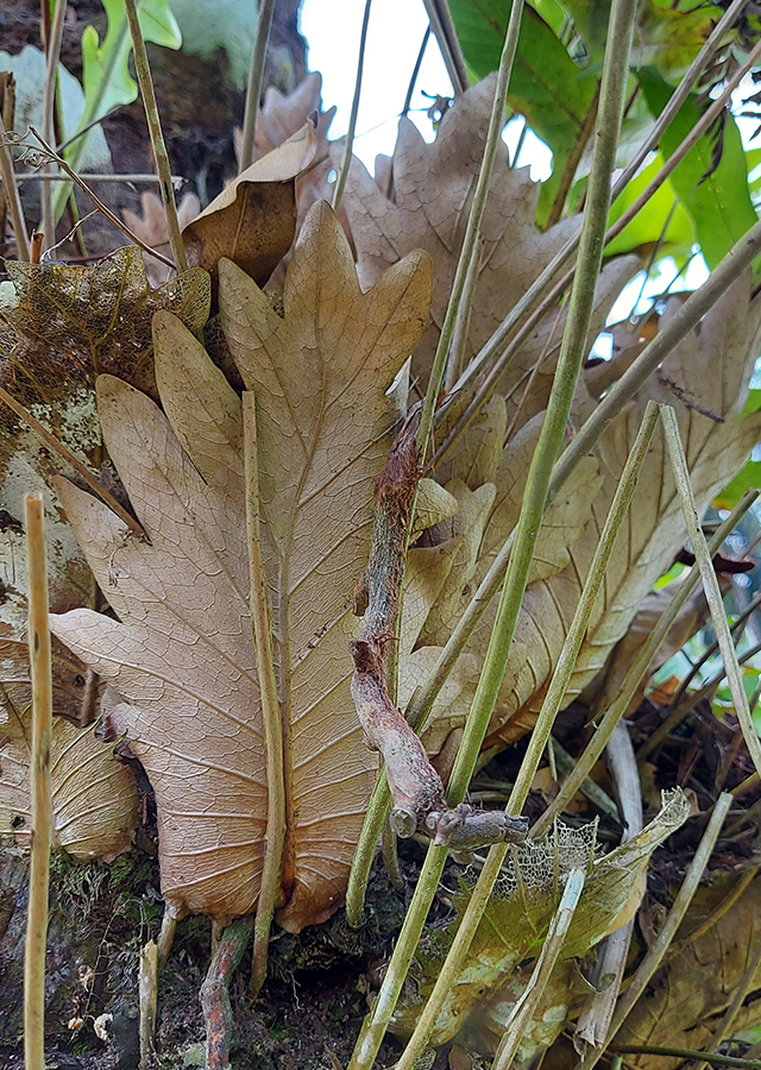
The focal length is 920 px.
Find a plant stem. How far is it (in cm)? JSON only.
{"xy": [266, 704], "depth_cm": 43.1}
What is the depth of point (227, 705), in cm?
44.7
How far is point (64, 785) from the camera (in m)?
0.464
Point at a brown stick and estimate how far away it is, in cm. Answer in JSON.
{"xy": [375, 690], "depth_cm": 33.3}
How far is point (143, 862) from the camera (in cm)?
48.4
